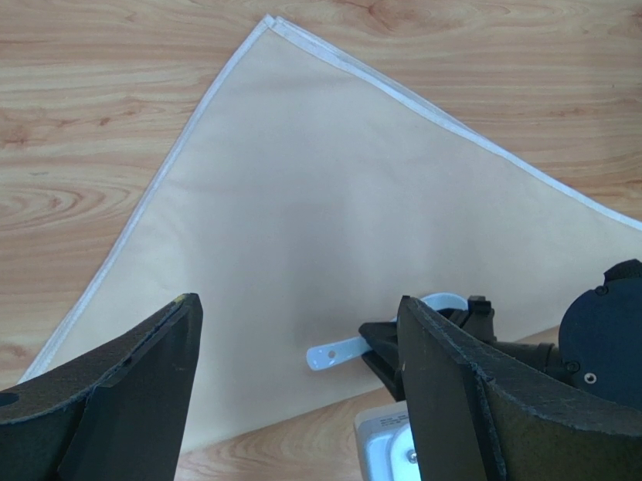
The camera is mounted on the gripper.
(1) the depth at the point at <189, 338>? No need to be exact.
Solution: 13 centimetres
(2) Camera-to-point at <224, 435> range? No need to be exact.
Solution: 37 centimetres
(3) What depth would a depth sensor at the camera report for the point at <42, 171>? No need to be exact.
Solution: 39 centimetres
(4) Compute the depth of the point at <594, 136> in camera coordinates. No need to be exact.
Solution: 50 centimetres
(5) How far away from the viewer does the point at <435, 230> sit? No need to be exact.
Solution: 44 centimetres
(6) Tell me how much more distant the point at <385, 381> is than the point at <50, 437>. No need to be exact.
Solution: 29 centimetres
